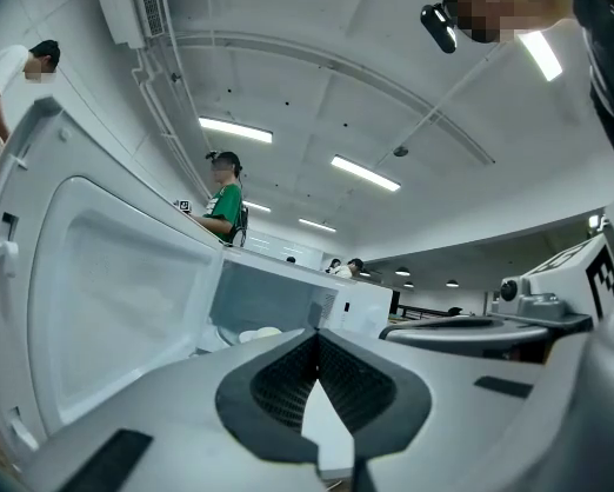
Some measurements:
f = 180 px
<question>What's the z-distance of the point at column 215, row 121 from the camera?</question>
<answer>The depth is 230.8 cm.</answer>
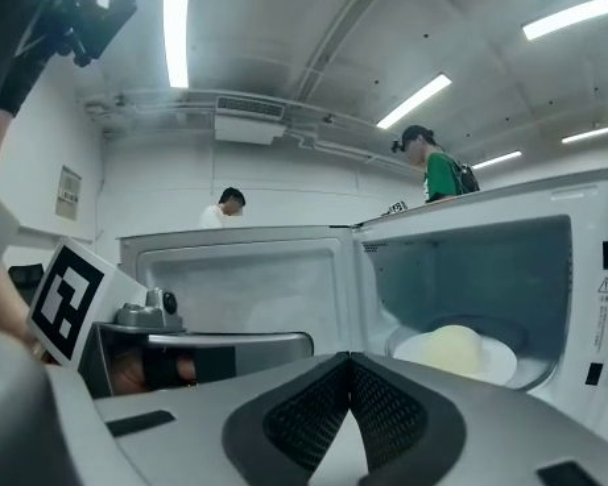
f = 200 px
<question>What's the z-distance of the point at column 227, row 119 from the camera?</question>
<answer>The depth is 248.3 cm.</answer>
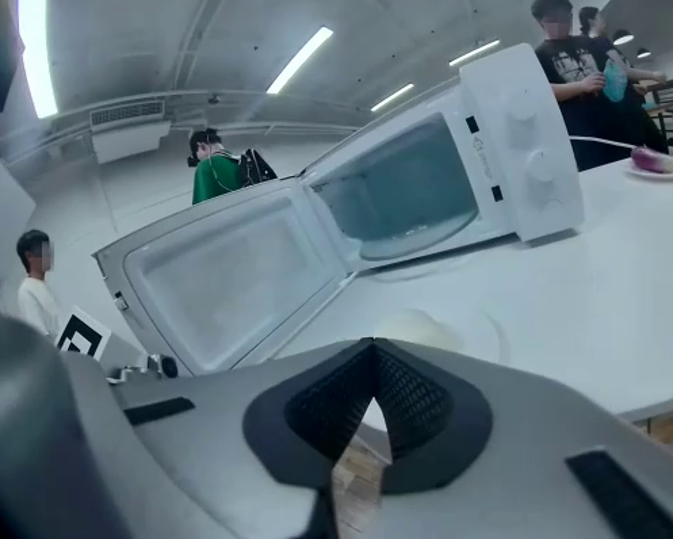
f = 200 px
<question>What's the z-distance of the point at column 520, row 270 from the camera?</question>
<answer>The depth is 18.9 cm.</answer>
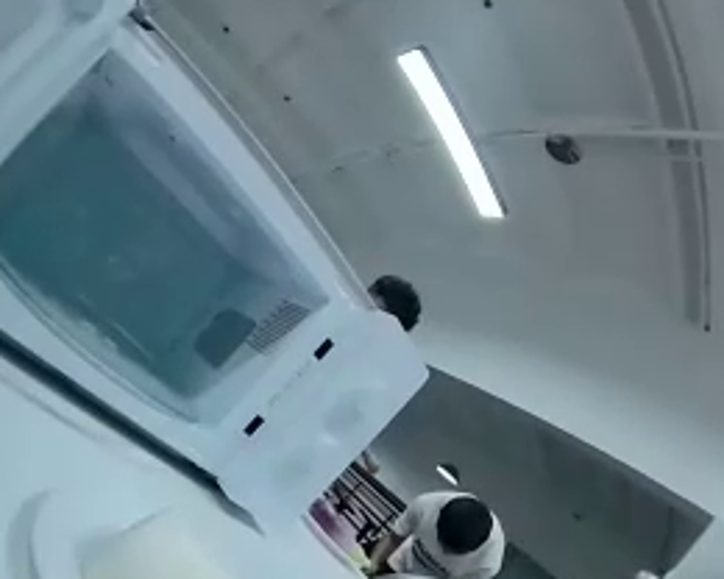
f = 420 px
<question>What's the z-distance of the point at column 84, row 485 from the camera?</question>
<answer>The depth is 18.6 cm.</answer>
